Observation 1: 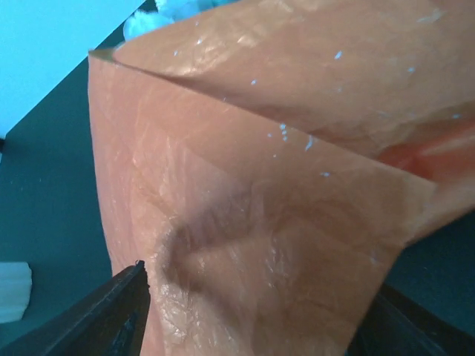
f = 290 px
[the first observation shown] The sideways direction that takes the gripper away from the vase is right.
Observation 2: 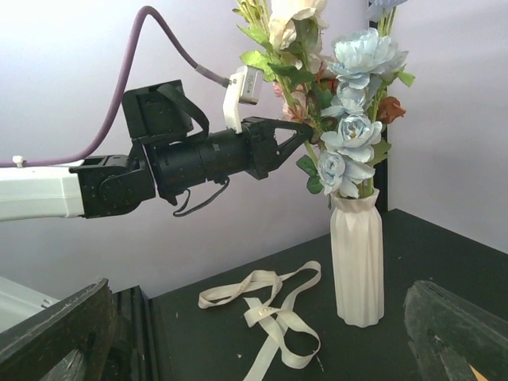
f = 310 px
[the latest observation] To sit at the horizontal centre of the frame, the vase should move left.
